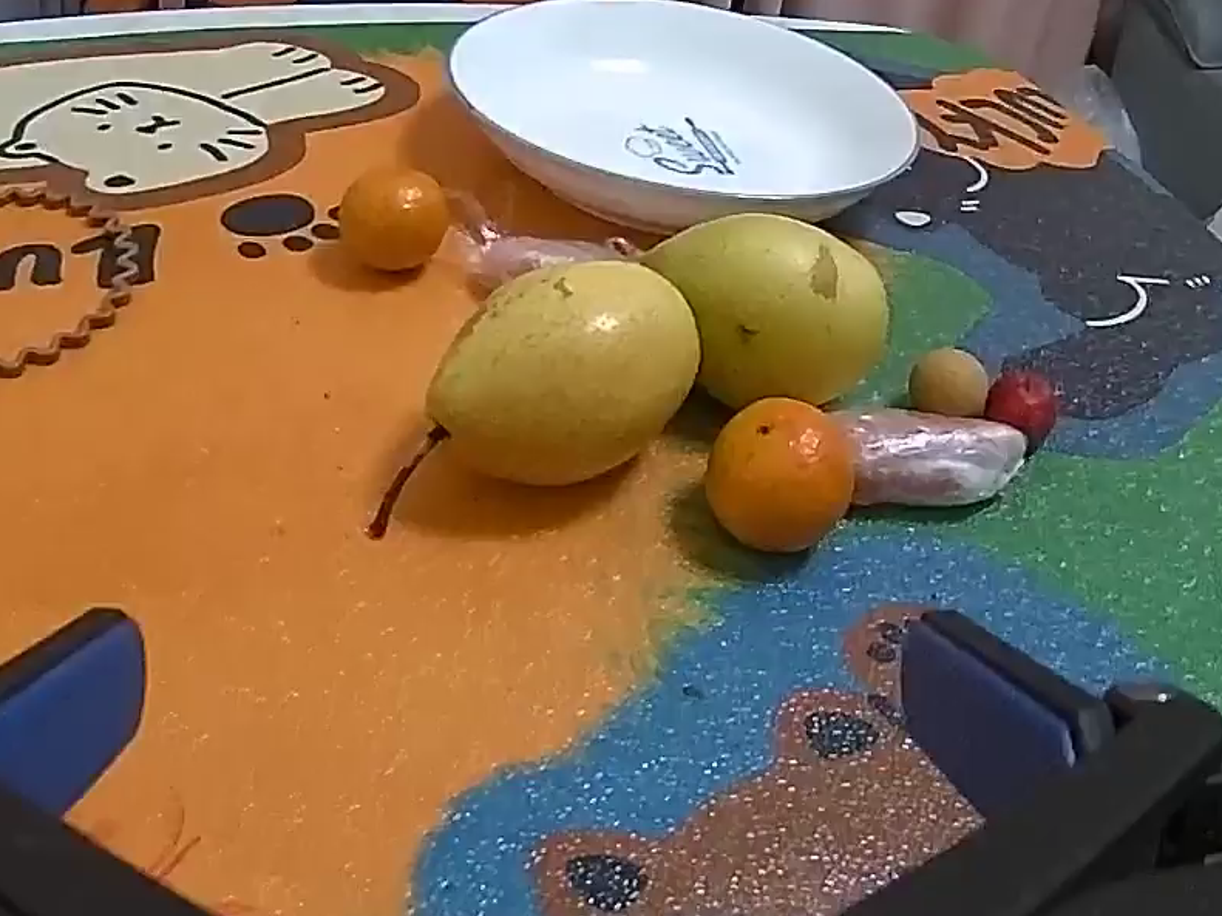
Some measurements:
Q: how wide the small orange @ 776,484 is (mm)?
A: 42
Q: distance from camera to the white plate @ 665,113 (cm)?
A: 54.5
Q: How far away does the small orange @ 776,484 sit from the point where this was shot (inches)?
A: 12.2
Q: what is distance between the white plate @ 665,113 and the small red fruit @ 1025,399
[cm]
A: 24.3
